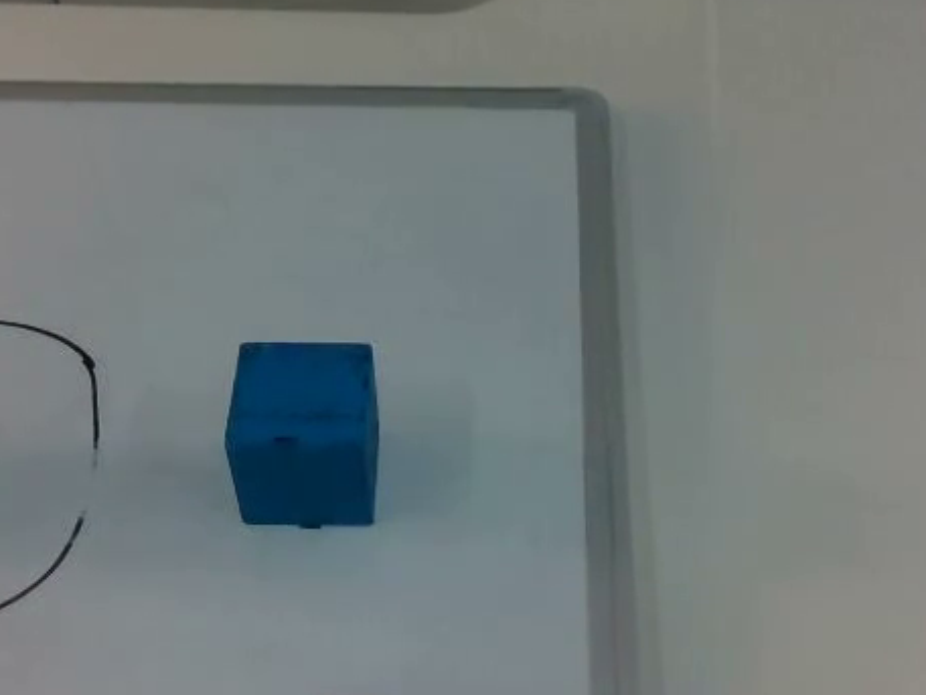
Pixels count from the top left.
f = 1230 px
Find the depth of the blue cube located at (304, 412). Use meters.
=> That's 0.429 meters.
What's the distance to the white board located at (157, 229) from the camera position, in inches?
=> It's about 22.8 inches away.
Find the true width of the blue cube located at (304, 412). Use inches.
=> About 2.1 inches, judging by the image.
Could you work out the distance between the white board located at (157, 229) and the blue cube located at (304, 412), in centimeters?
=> My estimate is 19.5 centimeters.
